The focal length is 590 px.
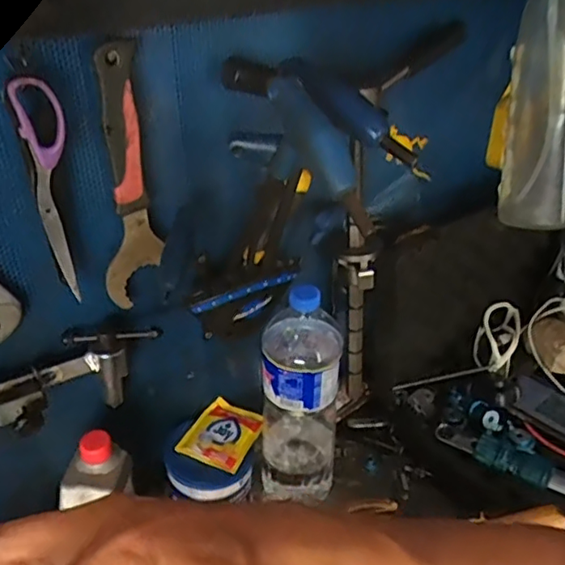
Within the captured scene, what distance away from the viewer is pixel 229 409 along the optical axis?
743mm

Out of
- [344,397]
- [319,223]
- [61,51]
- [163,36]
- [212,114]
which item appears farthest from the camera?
[344,397]

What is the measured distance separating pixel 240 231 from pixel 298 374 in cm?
15.9

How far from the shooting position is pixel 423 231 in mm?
719

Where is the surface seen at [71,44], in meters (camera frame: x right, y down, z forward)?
(-0.165, -0.187, 0.458)

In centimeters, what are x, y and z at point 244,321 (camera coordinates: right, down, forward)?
(-4.5, 4.6, 68.0)

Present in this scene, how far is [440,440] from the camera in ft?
2.453

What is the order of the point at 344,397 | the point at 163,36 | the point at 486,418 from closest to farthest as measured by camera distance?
the point at 163,36 → the point at 486,418 → the point at 344,397

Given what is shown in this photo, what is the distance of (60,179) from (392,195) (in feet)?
1.426

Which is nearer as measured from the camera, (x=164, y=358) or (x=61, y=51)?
(x=61, y=51)

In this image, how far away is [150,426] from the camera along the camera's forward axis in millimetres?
686

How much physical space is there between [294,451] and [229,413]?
0.333ft

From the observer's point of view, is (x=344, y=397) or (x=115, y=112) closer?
(x=115, y=112)

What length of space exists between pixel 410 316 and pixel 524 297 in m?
0.231

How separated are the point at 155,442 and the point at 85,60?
42.0cm

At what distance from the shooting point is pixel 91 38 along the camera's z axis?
1.512 feet

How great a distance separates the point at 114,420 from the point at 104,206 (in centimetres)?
25.5

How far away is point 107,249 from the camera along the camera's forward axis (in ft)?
1.825

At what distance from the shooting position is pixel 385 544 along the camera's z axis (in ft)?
0.981

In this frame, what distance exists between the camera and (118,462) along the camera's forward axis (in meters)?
0.596

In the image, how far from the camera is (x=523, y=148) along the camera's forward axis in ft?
1.576

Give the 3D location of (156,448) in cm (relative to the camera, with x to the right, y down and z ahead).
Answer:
(-14.6, 19.2, 67.7)

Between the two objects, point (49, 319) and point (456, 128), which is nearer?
point (49, 319)
